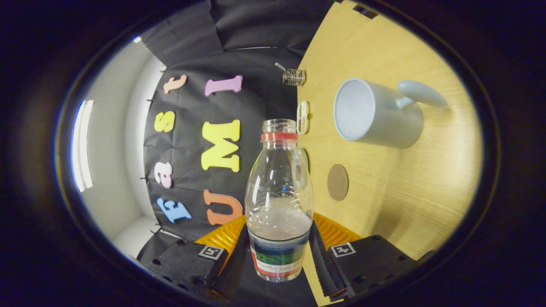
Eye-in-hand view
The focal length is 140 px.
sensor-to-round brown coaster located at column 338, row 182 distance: 31.3 cm
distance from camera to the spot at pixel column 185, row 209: 88.8 cm
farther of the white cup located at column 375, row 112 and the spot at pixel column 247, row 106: the spot at pixel column 247, row 106
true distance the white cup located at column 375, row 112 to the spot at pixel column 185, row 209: 126.3 cm
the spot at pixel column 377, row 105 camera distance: 8.3 cm
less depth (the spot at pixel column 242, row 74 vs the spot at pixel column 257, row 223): the spot at pixel column 257, row 223
